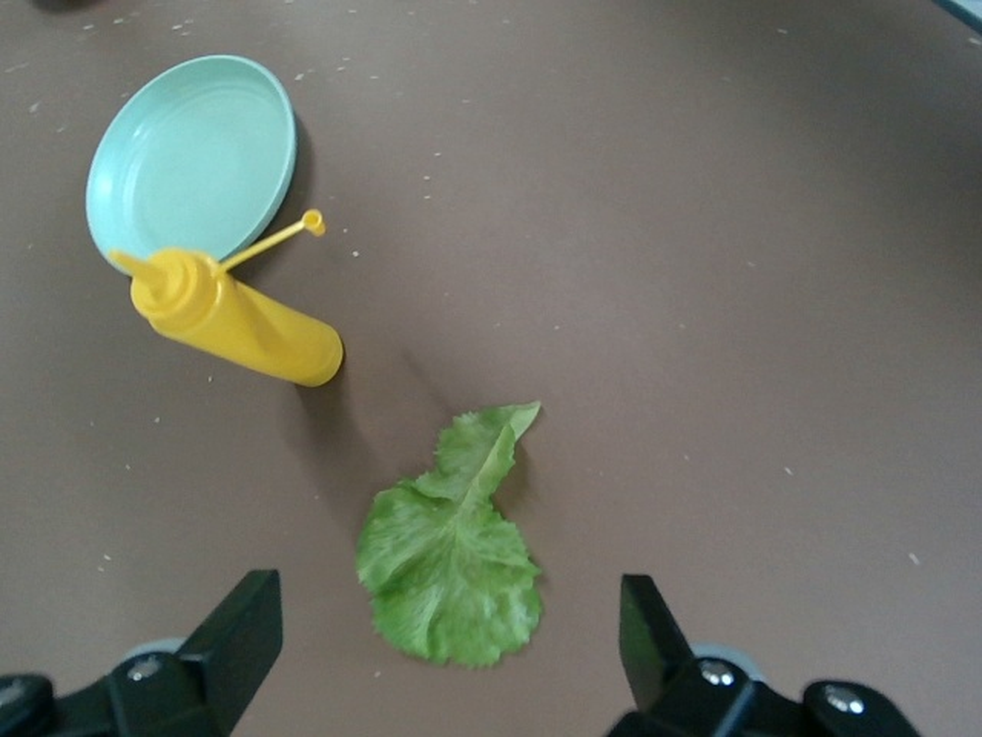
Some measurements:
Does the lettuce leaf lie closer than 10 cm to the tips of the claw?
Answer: No.
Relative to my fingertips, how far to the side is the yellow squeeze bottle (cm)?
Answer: 14.9 cm left.
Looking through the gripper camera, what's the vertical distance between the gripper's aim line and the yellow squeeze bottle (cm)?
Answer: 8.4 cm up.
